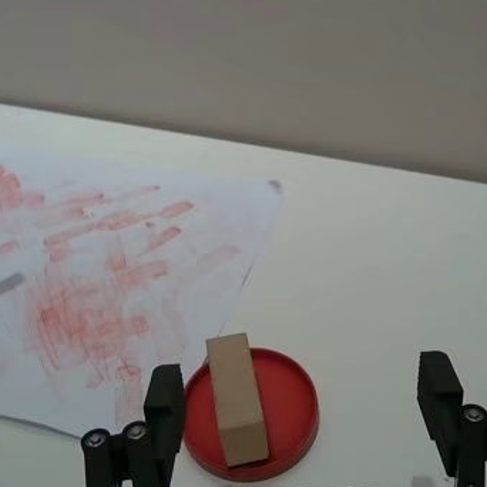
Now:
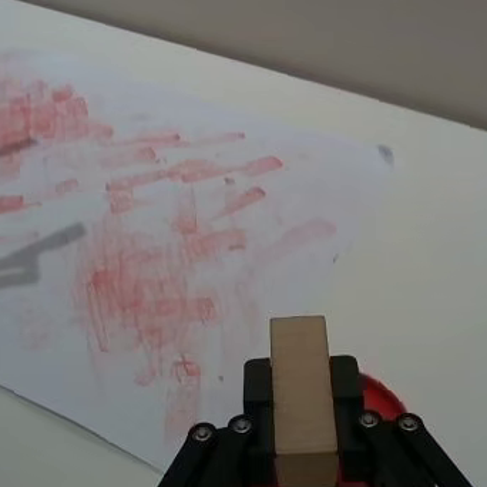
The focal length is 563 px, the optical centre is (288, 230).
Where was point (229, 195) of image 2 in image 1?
[151, 236]
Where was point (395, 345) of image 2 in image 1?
[296, 329]
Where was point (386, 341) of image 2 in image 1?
[289, 327]
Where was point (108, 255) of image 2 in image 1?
[52, 295]
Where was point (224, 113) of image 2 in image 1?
[140, 172]
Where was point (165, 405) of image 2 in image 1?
[113, 402]
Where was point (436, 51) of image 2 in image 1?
[306, 103]
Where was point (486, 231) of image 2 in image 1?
[359, 235]
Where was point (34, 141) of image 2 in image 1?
out of view
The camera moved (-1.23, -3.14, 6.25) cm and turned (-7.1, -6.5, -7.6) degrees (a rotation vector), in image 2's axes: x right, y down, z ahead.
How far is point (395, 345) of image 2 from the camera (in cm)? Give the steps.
Match in image 1: (296, 329)
Lens distortion: small
With the camera's turn undone = (296, 329) rotated by (7.1, 6.5, 7.6) degrees = (351, 263)
Shift in y = 263 - 345 = -82 px
Pixels from centre = 263 - 230 = 33 px
Depth = (focal length * move down - pixels from centre * move ahead) / shift = (563 * (-3.14) - 33 * 6.25) / (-82) = (-1767.82 - 206.25) / (-82) = -1974.07 / (-82) = 24.1 cm
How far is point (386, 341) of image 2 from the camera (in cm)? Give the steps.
Match in image 1: (289, 327)
Lens distortion: small
With the camera's turn undone = (289, 327) rotated by (7.1, 6.5, 7.6) degrees = (344, 260)
Shift in y = 260 - 341 = -81 px
Pixels from centre = 260 - 230 = 30 px
Depth = (focal length * move down - pixels from centre * move ahead) / shift = (563 * (-3.14) - 30 * 6.25) / (-81) = (-1767.82 - 187.5) / (-81) = -1955.32 / (-81) = 24.1 cm
